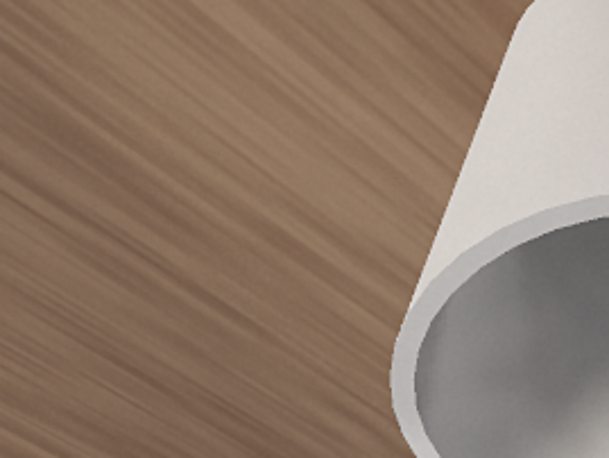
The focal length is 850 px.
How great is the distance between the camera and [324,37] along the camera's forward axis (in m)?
0.186

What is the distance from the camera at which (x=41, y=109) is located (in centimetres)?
21.7

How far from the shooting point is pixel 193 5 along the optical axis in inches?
7.46

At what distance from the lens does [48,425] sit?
293mm

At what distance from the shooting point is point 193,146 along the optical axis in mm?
214
